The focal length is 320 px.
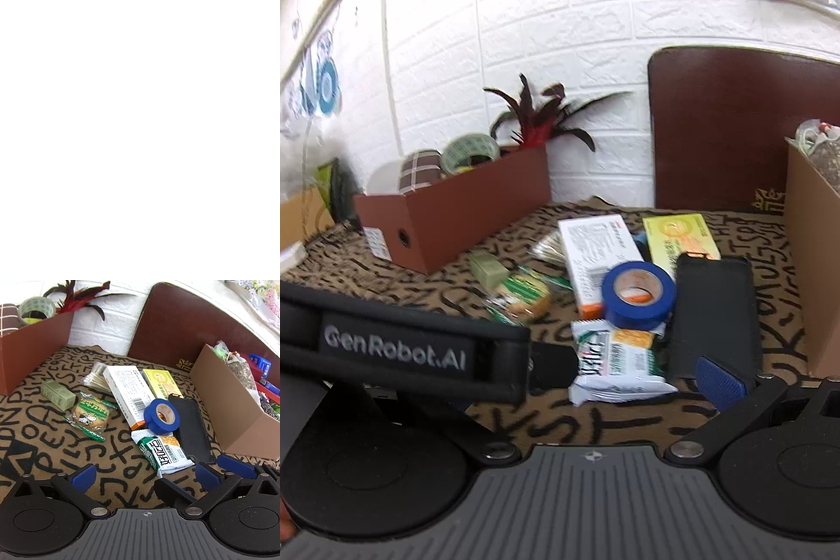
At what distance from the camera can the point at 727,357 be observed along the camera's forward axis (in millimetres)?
196

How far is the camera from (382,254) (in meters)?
0.448

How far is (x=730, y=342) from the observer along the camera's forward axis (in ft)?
0.669

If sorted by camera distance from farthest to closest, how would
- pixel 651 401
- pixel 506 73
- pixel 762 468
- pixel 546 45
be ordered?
pixel 506 73 > pixel 546 45 > pixel 651 401 > pixel 762 468

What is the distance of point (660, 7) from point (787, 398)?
51.4 cm

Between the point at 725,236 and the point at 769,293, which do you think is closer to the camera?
the point at 769,293

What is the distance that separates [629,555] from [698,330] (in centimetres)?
20.8

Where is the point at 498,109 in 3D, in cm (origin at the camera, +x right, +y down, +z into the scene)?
(-12.7, -32.7, 55.6)

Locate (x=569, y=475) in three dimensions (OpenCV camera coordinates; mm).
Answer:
(1, 36, 52)

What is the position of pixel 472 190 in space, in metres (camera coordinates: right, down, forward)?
(-0.121, -0.120, 0.418)

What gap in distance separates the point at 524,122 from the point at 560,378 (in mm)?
477

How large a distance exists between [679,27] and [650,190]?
275mm

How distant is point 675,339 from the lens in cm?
21.7

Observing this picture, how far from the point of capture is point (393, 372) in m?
0.070

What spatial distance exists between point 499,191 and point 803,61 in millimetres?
482

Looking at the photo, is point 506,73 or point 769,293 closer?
point 769,293

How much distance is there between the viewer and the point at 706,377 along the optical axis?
0.114m

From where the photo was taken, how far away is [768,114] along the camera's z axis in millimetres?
329

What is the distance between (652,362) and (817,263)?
15.7 cm

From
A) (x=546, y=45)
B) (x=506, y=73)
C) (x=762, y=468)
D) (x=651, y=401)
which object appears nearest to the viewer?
(x=762, y=468)

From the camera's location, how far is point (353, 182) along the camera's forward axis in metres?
0.951

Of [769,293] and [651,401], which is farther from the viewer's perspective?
[769,293]

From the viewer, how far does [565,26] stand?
1.350 feet
